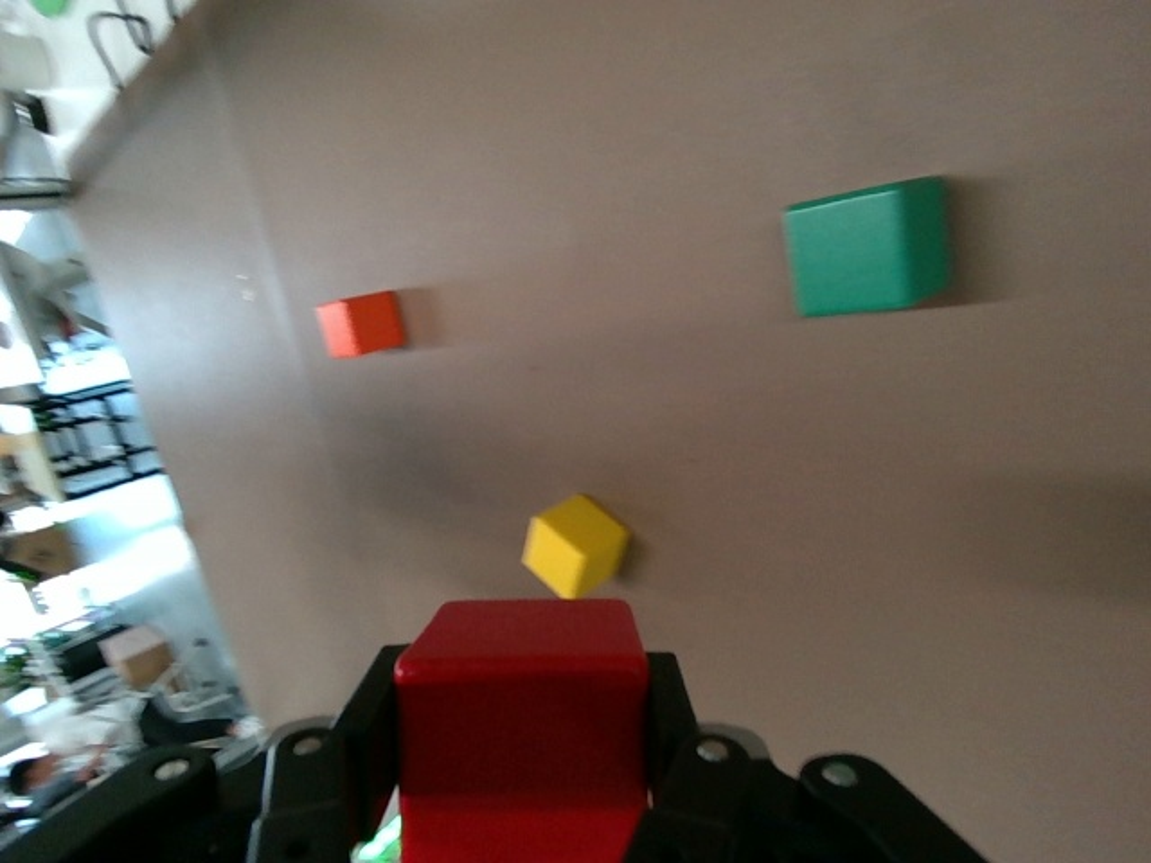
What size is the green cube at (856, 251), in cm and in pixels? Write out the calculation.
True span ≈ 6.9 cm
Edge pixels: (789, 262), (946, 237)
Span in pixels = sqrt((946 - 789)^2 + (262 - 237)^2) = 159 px
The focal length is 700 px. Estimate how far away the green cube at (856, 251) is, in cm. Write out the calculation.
Distance from the camera = focal length * true span / span in pixels = 700 * 6.9 / 159 = 30.4 cm
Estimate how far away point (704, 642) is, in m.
0.49
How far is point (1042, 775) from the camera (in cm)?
35.2
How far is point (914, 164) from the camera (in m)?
0.31
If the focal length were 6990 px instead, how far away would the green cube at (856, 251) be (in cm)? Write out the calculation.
Distance from the camera = focal length * true span / span in pixels = 6990 * 6.9 / 159 = 303.3 cm
